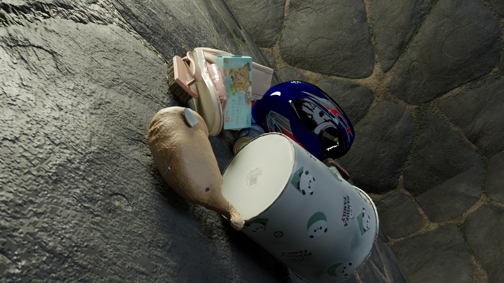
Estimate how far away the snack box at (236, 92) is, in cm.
86.9
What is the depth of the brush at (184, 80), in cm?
80.9
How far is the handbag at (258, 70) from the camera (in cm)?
100.5
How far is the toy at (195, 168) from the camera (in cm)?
57.4
